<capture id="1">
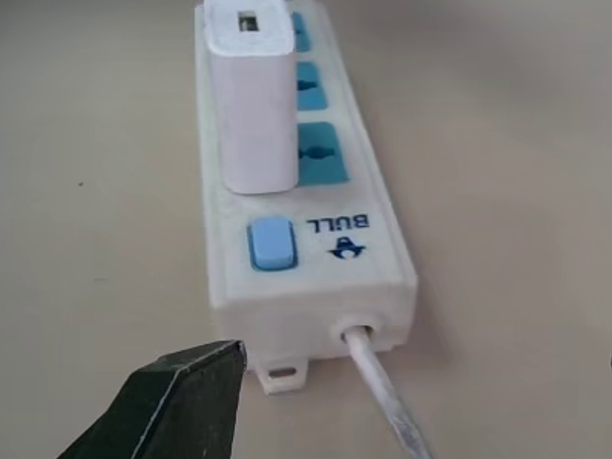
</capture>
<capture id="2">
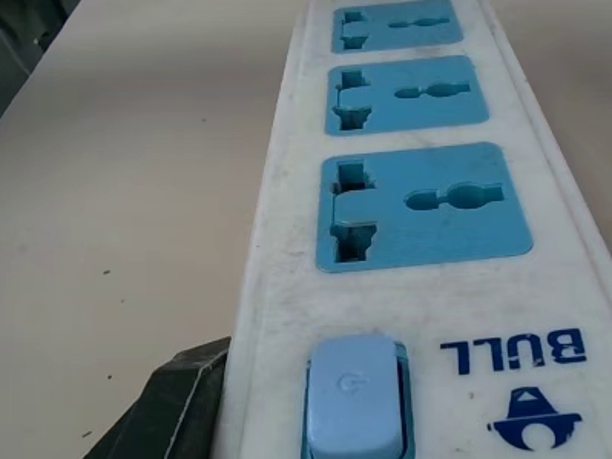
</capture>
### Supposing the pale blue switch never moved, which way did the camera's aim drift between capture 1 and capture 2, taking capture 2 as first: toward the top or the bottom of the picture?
the bottom

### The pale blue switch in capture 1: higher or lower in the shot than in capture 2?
higher

